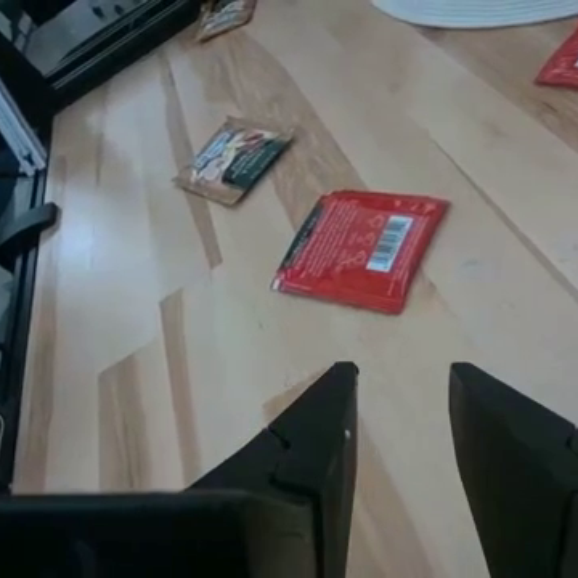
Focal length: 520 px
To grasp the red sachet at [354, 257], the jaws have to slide left.
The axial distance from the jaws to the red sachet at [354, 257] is 5.5 inches.
